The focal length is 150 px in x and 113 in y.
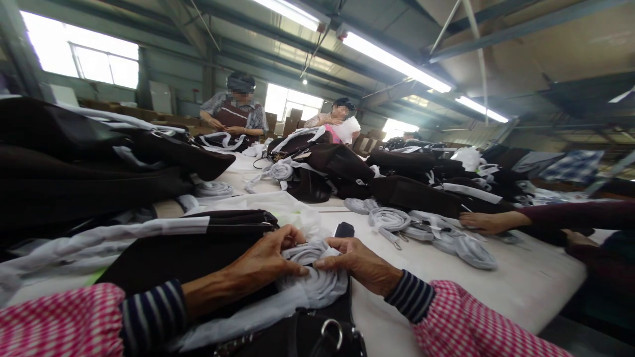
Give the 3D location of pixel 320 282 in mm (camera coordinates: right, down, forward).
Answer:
(3, 216, 238)

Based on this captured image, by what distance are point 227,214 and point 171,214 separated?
0.135m

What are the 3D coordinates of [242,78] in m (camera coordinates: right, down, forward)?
(-0.521, -0.896, 1.063)

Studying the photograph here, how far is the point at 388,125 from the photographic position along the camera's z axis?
6.133 m

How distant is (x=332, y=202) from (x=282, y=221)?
0.278 metres

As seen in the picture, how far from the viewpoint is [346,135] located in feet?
4.688

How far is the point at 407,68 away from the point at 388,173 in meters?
1.085

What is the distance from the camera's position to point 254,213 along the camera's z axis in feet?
0.991

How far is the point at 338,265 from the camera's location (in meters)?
0.237

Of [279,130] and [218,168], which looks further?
[279,130]

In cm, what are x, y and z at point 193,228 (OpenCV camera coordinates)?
(-18.8, 10.3, 23.2)

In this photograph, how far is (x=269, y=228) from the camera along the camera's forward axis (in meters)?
0.291

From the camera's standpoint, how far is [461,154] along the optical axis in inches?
78.46

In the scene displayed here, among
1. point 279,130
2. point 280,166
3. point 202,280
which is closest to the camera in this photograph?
point 202,280

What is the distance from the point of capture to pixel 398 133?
593.7 cm

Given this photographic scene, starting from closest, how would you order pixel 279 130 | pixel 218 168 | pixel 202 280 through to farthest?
pixel 202 280 → pixel 218 168 → pixel 279 130

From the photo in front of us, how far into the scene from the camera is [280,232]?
24.8 centimetres

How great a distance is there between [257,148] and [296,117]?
4722 millimetres

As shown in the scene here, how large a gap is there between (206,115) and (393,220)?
1.528 m

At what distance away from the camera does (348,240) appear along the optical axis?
27.8cm

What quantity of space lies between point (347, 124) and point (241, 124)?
89.9 centimetres
